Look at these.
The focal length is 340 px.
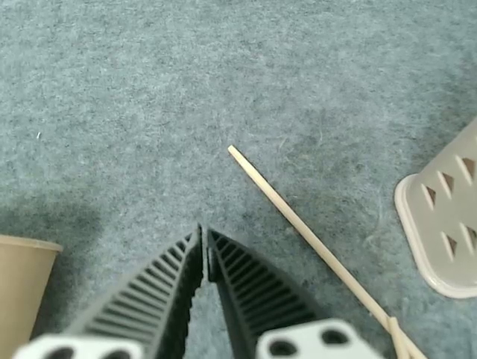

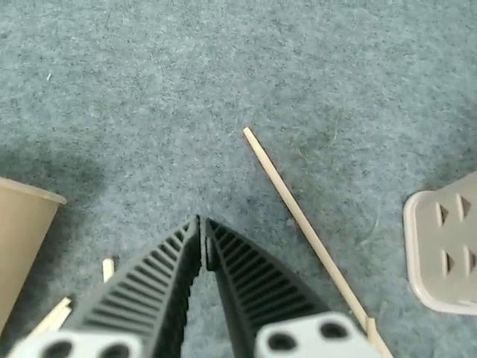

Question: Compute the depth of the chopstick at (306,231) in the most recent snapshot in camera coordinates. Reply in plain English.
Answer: The photo places the chopstick at (306,231) in the most recent snapshot at a depth of 190 mm.

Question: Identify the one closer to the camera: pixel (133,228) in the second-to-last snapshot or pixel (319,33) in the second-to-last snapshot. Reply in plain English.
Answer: From the camera's viewpoint, the closer of pixel (133,228) in the second-to-last snapshot and pixel (319,33) in the second-to-last snapshot is pixel (133,228) in the second-to-last snapshot.

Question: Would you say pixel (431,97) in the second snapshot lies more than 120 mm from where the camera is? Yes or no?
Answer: Yes

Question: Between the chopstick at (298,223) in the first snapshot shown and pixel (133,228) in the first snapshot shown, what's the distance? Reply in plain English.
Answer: Measured in 3D, the distance from the chopstick at (298,223) in the first snapshot shown to pixel (133,228) in the first snapshot shown is 90 mm.

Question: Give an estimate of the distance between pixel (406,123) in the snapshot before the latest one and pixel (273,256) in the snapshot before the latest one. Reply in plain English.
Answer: The direct distance between pixel (406,123) in the snapshot before the latest one and pixel (273,256) in the snapshot before the latest one works out to 113 mm.

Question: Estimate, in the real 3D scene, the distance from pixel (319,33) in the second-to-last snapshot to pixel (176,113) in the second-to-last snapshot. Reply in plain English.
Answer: Measured point to point, pixel (319,33) in the second-to-last snapshot and pixel (176,113) in the second-to-last snapshot are 108 mm apart.

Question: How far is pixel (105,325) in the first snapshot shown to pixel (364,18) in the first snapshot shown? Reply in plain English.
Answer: The Euclidean distance from pixel (105,325) in the first snapshot shown to pixel (364,18) in the first snapshot shown measures 235 mm.

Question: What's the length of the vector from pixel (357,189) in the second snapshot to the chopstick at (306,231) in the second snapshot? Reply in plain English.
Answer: A string stretched from pixel (357,189) in the second snapshot to the chopstick at (306,231) in the second snapshot would measure 43 mm.

